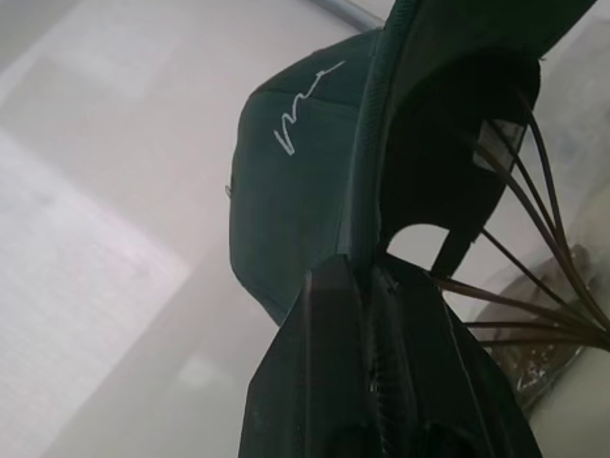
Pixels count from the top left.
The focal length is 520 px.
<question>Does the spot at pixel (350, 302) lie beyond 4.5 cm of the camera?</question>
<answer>Yes</answer>
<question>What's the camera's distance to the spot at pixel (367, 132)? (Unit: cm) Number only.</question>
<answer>9.2</answer>
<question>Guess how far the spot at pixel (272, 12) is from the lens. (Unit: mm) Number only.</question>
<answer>877</answer>
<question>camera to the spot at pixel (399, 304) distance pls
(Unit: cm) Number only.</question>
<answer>7.8</answer>
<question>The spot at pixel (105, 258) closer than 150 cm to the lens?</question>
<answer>Yes</answer>
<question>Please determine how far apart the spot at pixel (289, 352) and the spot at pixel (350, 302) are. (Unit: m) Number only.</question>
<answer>0.012</answer>
